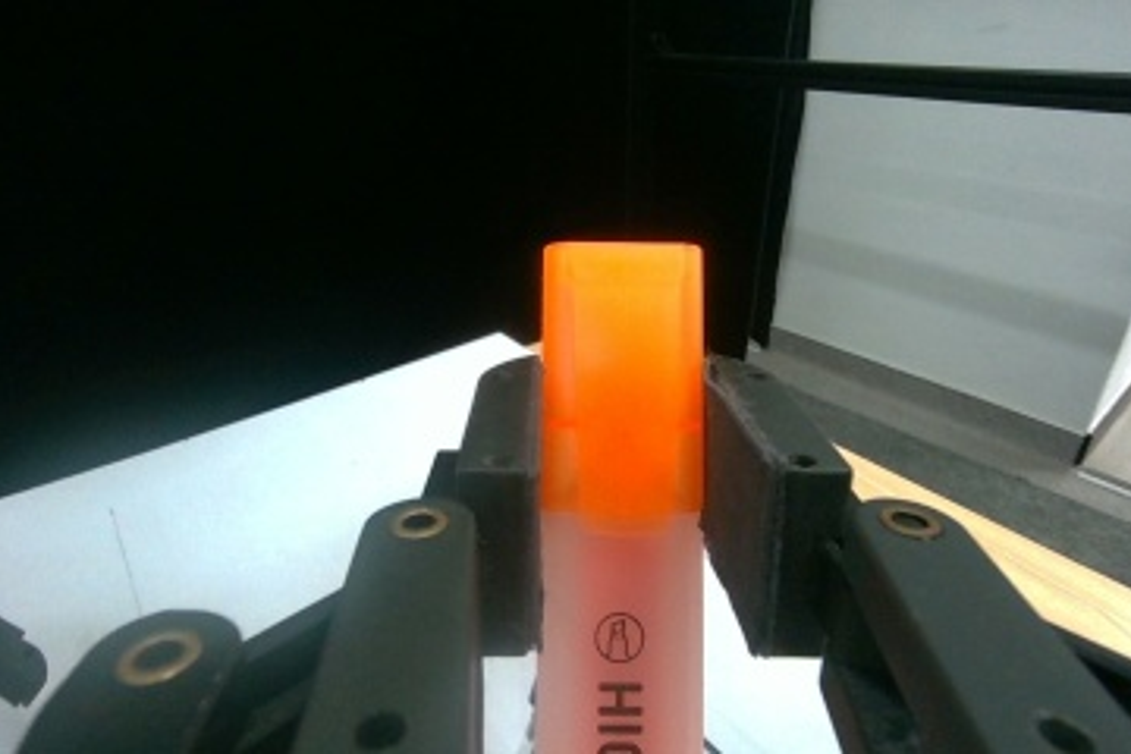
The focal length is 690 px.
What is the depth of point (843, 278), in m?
1.661
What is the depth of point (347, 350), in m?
0.993
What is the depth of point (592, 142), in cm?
123.5
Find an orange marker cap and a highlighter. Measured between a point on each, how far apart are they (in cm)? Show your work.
Orange marker cap: pixel (623, 353), depth ≈ 9.8 cm
Highlighter: pixel (620, 469), depth ≈ 9.7 cm
Difference in the image plane ≈ 1.6 cm
Depth difference = 9.8 − 9.7 = 0.1 cm
Straight-line distance = √(difference in the image plane² + depth difference²) = √(1.6² + 0.1²) = 1.6 cm
